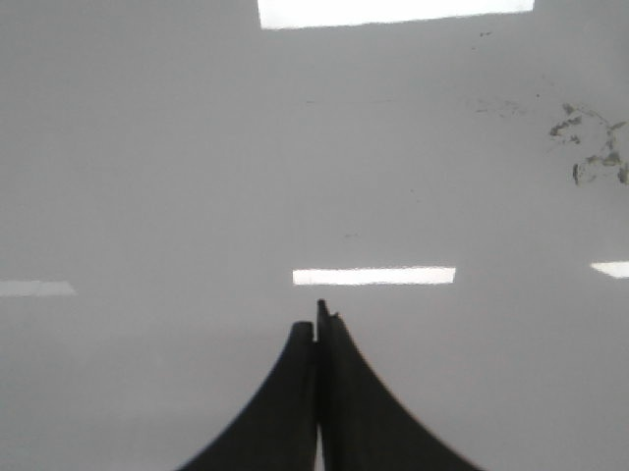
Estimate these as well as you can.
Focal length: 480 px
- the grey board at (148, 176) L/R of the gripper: left
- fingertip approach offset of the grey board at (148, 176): 9.3 in
